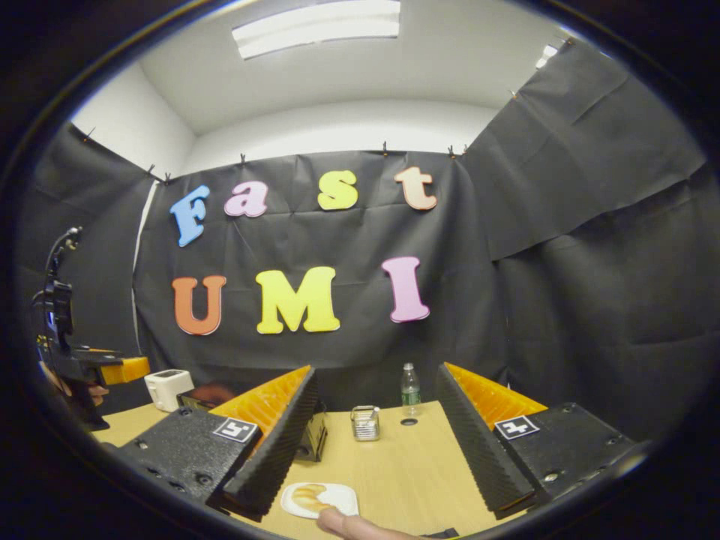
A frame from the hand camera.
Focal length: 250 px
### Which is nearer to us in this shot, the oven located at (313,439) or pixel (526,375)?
the oven located at (313,439)

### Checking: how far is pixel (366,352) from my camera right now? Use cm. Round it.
88 centimetres

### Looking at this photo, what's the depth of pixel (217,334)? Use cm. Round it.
86 centimetres

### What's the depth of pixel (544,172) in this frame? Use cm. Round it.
62 centimetres

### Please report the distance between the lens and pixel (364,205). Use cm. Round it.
113 centimetres

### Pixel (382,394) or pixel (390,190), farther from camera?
pixel (390,190)

